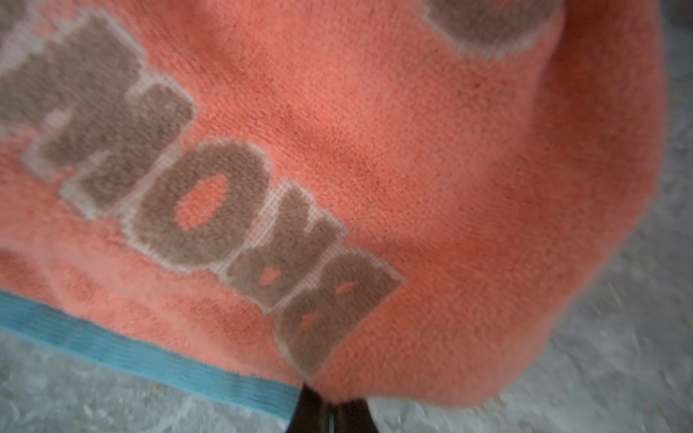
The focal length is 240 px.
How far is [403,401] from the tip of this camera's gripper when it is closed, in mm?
41

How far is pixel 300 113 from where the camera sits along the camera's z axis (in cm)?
7.3

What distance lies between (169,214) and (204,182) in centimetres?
1.3

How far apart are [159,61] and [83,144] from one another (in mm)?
30

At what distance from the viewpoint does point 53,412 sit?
11.4 cm

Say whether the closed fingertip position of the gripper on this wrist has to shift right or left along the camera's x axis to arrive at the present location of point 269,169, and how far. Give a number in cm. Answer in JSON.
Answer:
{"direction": "left", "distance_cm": 1.8}

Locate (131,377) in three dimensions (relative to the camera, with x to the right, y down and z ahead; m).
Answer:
(-0.090, 0.070, 0.109)

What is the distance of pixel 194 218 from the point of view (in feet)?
0.239

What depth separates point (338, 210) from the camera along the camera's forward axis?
0.259ft

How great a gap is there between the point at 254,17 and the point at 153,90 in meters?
0.034

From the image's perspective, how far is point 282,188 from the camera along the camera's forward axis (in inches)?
2.96

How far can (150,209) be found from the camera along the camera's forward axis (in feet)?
0.229

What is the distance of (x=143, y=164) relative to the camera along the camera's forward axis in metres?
0.070

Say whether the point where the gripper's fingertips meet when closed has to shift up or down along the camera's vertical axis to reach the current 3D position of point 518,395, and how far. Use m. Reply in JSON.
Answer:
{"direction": "down", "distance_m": 0.020}

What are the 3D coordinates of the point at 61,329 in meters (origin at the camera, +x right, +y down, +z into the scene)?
(-0.104, 0.043, 0.093)

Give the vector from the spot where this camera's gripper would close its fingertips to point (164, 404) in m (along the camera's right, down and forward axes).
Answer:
(-0.074, 0.031, 0.015)

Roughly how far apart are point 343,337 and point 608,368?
0.358 ft

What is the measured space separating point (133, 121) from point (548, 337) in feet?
0.522

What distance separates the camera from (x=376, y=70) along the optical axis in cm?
7.0

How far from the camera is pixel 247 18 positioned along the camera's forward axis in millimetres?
68

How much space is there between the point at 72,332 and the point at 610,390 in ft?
0.697

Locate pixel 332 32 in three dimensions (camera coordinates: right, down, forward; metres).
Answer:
(0.001, -0.047, 0.068)
